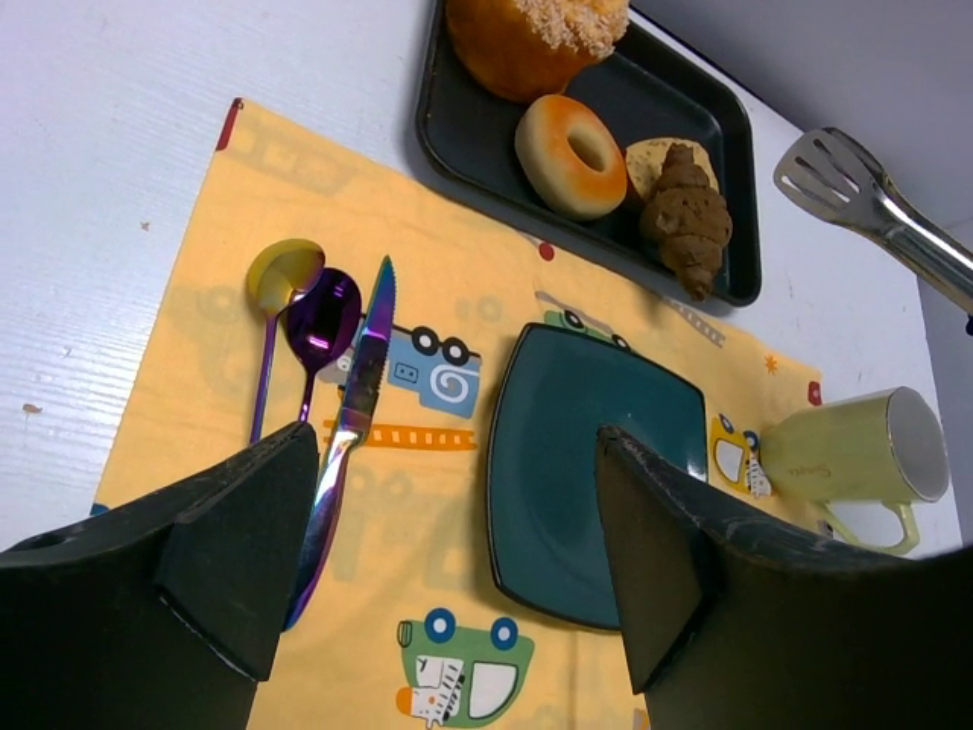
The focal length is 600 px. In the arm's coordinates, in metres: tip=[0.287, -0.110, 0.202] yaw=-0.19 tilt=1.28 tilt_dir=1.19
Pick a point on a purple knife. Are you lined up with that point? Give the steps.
Purple knife: at (358, 396)
Spot straight below the gripper: (268, 509)
Offset right in the picture ≈ 0.040 m
Offset up in the picture ≈ 0.065 m
Picture right, in the arm's axes = (cos(yaw), sin(yaw)) = (cos(-0.19), sin(-0.19)) = (0.982, -0.189)
Picture up, in the arm's axes = (-sin(yaw), cos(yaw)) = (0.189, 0.982)
Move = offset right × picture right + offset up × picture up = 0.040 × (0.982, -0.189) + 0.065 × (0.189, 0.982) = (0.052, 0.056) m
Goal = tip + move = (0.287, -0.110) + (0.052, 0.056) = (0.339, -0.054) m
Distance to move = √(0.052² + 0.056²) = 0.076 m
Lined up (within 0.02 m)? 0.076 ≥ 0.02, so no
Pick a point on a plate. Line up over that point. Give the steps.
Plate: at (557, 469)
Spot straight below the gripper: (268, 509)
Offset right in the picture ≈ 0.169 m
Offset up in the picture ≈ 0.033 m
Picture right, in the arm's axes = (cos(yaw), sin(yaw)) = (cos(-0.19), sin(-0.19)) = (0.982, -0.189)
Picture up, in the arm's axes = (-sin(yaw), cos(yaw)) = (0.189, 0.982)
Move = offset right × picture right + offset up × picture up = 0.169 × (0.982, -0.189) + 0.033 × (0.189, 0.982) = (0.172, 0.000) m
Goal = tip + move = (0.287, -0.110) + (0.172, 0.000) = (0.459, -0.110) m
Distance to move = √(0.172² + 0.000²) = 0.172 m
Lined up to begin with (within 0.02 m)? 0.172 ≥ 0.02, so no
